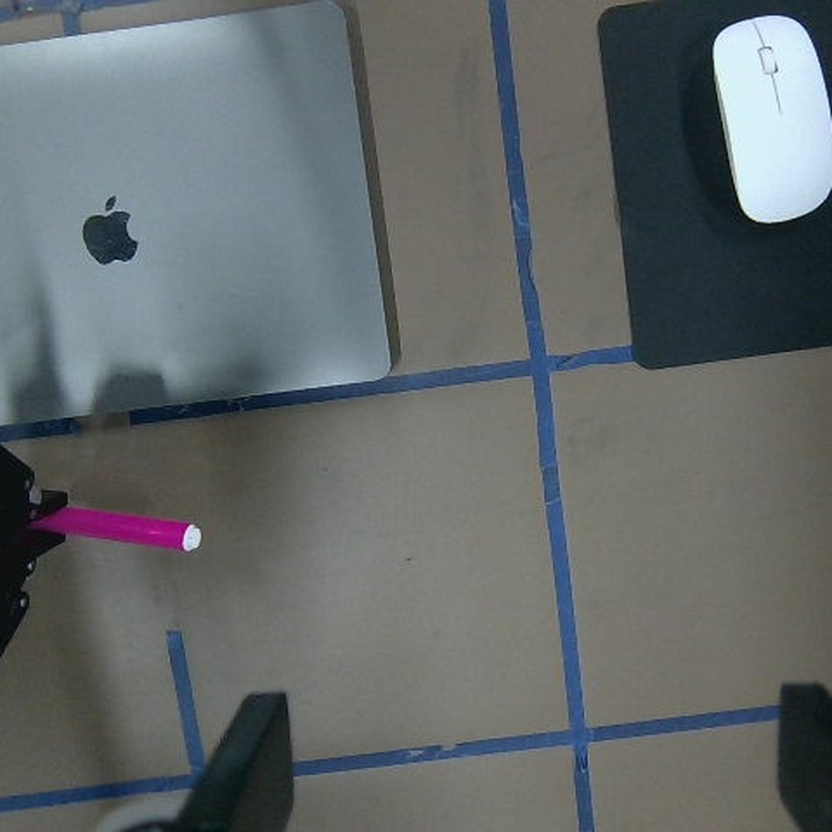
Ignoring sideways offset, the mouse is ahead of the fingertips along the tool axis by 308 millimeters.
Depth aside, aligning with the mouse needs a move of 153 millimeters right and 202 millimeters up.
